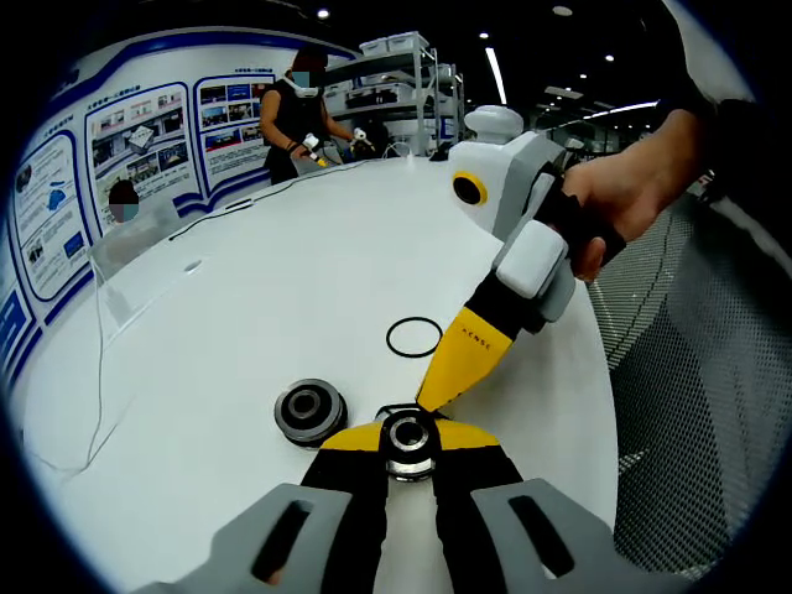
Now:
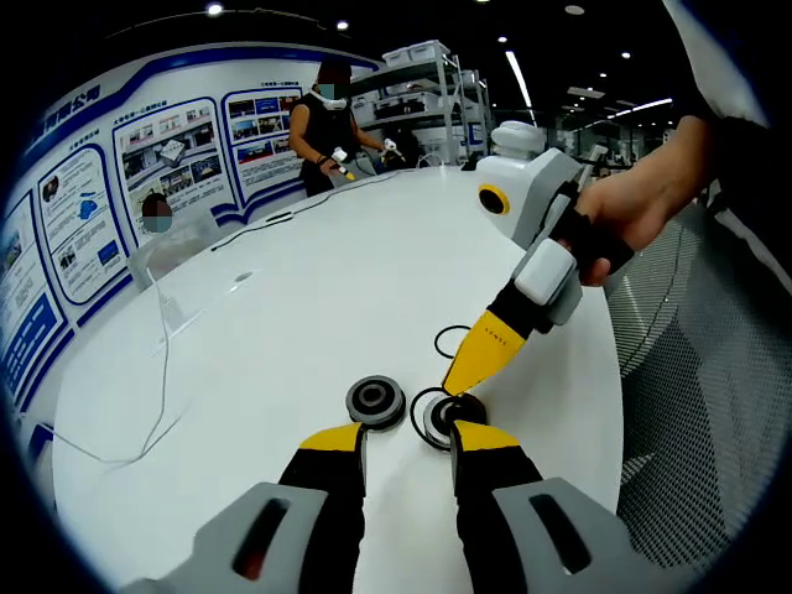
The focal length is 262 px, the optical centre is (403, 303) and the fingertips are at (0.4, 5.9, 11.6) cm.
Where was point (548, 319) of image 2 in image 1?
[539, 315]
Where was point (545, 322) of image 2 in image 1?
[534, 319]
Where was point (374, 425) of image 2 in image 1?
[309, 442]
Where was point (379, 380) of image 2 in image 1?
[313, 384]
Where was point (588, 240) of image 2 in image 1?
[577, 226]
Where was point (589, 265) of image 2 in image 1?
[581, 251]
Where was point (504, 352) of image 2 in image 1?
[488, 356]
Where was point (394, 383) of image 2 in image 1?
[331, 387]
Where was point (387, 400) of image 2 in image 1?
[323, 410]
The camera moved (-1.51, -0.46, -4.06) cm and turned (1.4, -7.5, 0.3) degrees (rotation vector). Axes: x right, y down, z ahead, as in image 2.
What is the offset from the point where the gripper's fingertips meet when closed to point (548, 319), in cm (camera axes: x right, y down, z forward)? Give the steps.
Same point in image 1: (539, 315)
Lens distortion: too large to triangulate
Depth ≈ 13.6 cm
Right of the camera ≈ 8.5 cm
Down from the camera ≈ 1.0 cm
From the fingertips = (right, down, depth) - fingertips = (8.5, 1.0, 13.6) - (0.4, 5.9, 11.6) = (8.1, -4.9, 2.0) cm
Between the fingers? no
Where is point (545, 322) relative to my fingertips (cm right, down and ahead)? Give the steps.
Same point in image 1: (534, 319)
Lens distortion: too large to triangulate
Depth ≈ 14.0 cm
Right of the camera ≈ 8.5 cm
Down from the camera ≈ 1.1 cm
From the fingertips = (right, down, depth) - fingertips = (8.5, 1.1, 14.0) - (0.4, 5.9, 11.6) = (8.1, -4.8, 2.4) cm
Between the fingers? no
